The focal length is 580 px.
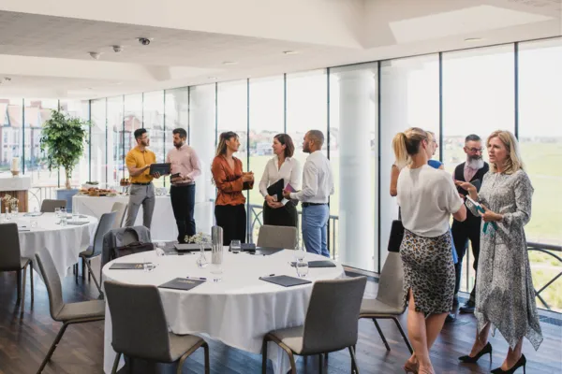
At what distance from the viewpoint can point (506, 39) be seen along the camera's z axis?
6047 mm

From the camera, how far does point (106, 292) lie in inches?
133

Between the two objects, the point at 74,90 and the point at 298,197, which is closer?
the point at 298,197

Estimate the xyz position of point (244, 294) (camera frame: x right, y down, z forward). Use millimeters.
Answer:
(-224, 666, 3590)

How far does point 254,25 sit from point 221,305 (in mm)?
3317

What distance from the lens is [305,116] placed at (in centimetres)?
887

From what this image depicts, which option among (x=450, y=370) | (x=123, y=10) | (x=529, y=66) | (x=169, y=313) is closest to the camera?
(x=169, y=313)

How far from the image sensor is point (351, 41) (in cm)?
659

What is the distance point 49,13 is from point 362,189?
15.4 ft

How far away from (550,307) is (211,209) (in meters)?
6.44

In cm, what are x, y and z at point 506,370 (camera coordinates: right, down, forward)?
(163, 133, 418)

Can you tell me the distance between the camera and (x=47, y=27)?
5363 mm

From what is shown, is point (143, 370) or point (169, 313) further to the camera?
point (143, 370)

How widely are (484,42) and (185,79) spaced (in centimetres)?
540

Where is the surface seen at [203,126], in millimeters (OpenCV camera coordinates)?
(-1466, -1146, 10969)

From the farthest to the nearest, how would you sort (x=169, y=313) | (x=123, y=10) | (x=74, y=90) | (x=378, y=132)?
1. (x=74, y=90)
2. (x=378, y=132)
3. (x=123, y=10)
4. (x=169, y=313)

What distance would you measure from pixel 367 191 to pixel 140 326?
17.0 ft

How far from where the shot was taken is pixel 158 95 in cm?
1197

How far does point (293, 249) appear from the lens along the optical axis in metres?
5.36

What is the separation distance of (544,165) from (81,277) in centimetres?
569

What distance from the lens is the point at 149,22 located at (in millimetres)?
5293

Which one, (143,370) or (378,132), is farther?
(378,132)

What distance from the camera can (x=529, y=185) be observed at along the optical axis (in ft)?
13.0
